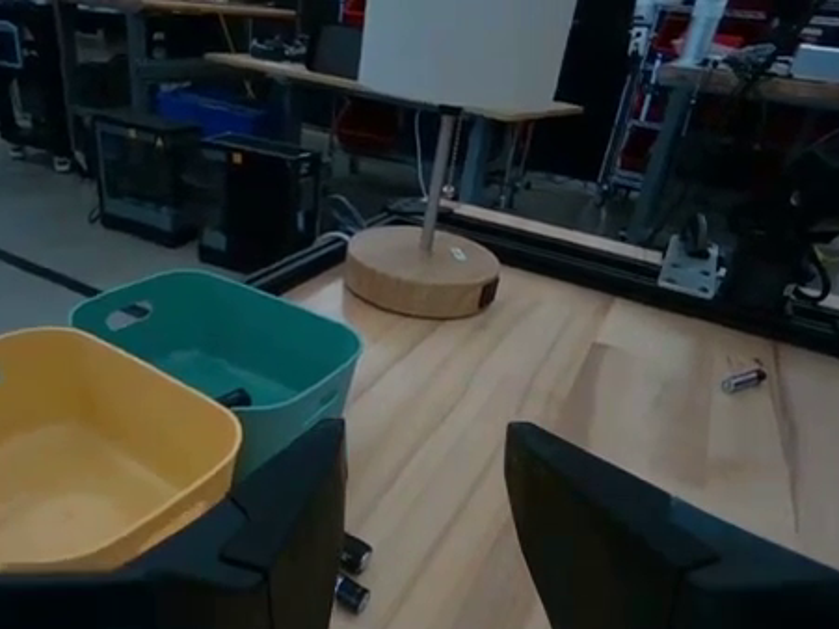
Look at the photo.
Question: How far in the gripper's pointing direction does the yellow plastic tray at column 49, row 449 lie beyond the fingertips?
A. 7.2 inches B. 10.7 inches
Answer: A.

Question: How far in the gripper's pointing direction does the teal tray at column 229, row 337 lie beyond the fingertips?
A. 11.0 inches B. 20.9 inches C. 5.8 inches D. 39.8 inches
Answer: A.

Question: Estimate how far the teal tray at column 229, row 337 sits to the left or right of the gripper tips.
A. right 4.1 inches B. left 4.1 inches
Answer: B.

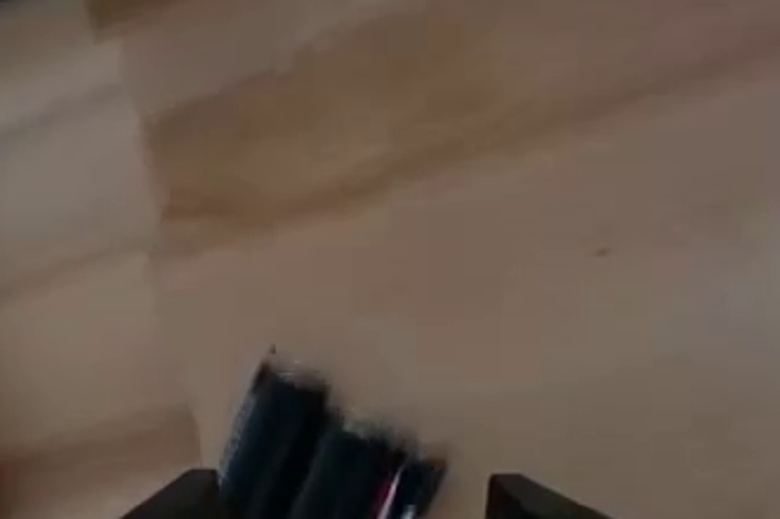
Question: How far in the gripper's pointing direction does the Duracell battery at column 357, row 458 lie beyond the fingertips?
A. 0.4 inches B. 2.3 inches C. 1.3 inches D. 0.8 inches
Answer: C.

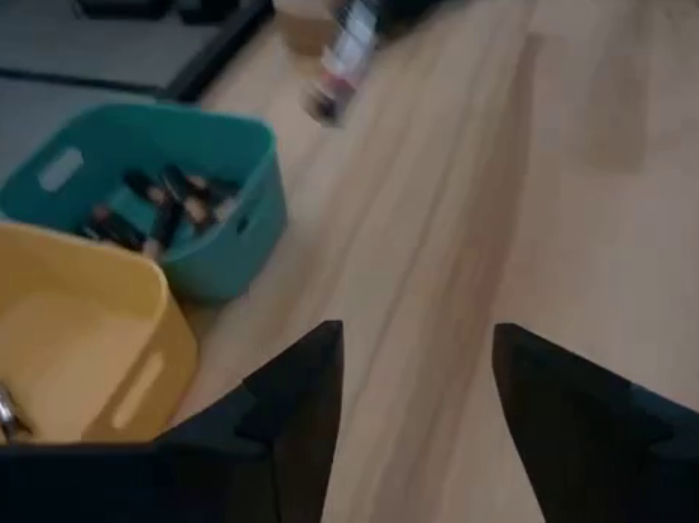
Question: How far in the gripper's pointing direction does the yellow tray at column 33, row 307 lie beyond the fingertips?
A. 6.4 inches B. 13.3 inches
Answer: A.

